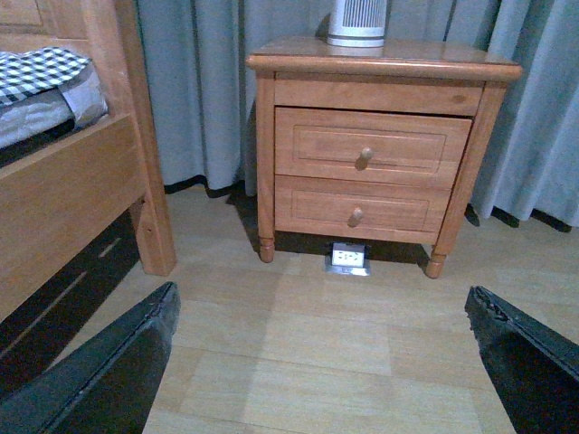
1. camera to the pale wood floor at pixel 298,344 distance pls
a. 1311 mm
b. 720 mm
b. 720 mm
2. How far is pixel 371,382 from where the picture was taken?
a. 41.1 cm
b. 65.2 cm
b. 65.2 cm
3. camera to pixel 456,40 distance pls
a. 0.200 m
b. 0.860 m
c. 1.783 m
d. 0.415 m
b. 0.860 m
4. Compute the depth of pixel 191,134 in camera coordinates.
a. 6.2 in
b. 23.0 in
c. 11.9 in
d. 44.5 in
d. 44.5 in
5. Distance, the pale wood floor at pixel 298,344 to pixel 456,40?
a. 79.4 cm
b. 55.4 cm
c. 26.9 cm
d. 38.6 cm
a. 79.4 cm
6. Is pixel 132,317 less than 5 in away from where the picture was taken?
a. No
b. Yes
b. Yes
